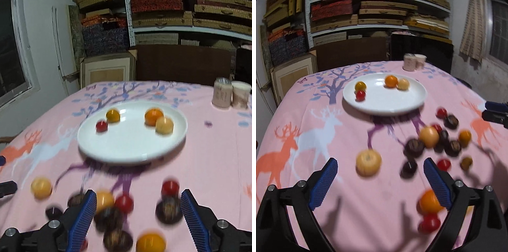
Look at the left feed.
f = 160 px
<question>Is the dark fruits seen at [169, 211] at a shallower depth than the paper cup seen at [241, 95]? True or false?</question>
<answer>true</answer>
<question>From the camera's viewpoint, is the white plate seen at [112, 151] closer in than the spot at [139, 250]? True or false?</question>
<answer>false</answer>
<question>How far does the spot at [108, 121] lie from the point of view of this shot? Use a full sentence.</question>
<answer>Judging by eye, the spot at [108, 121] is 44.9 centimetres from the camera.</answer>
